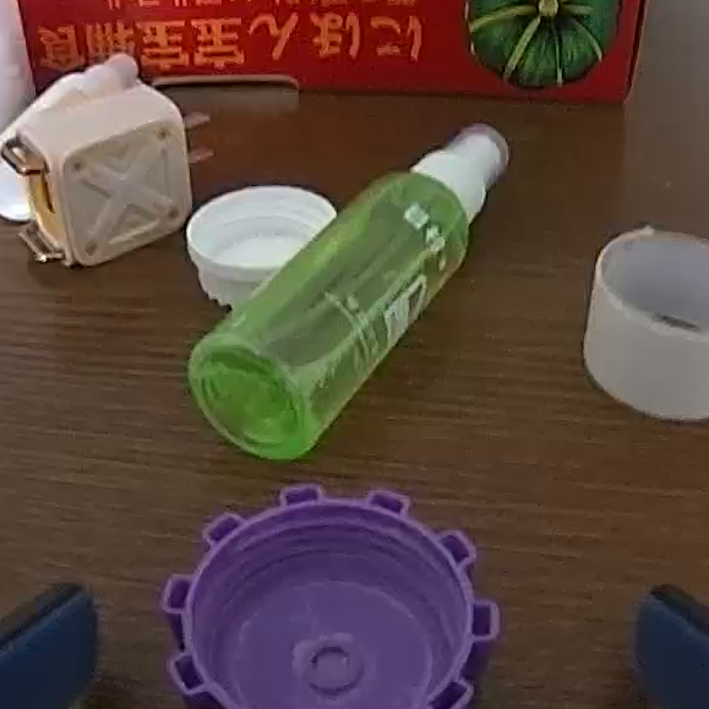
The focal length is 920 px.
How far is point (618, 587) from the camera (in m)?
0.17
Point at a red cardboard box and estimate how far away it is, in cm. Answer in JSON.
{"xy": [320, 36], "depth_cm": 32.7}
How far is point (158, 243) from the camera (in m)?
0.26
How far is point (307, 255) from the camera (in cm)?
20.7
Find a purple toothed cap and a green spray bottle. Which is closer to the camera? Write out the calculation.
Purple toothed cap: at (331, 648), depth ≈ 14.8 cm
Green spray bottle: at (338, 299), depth ≈ 19.6 cm
Comparison: 14.8 < 19.6
Answer: purple toothed cap
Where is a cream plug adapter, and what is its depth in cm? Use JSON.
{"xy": [105, 189], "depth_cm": 24.4}
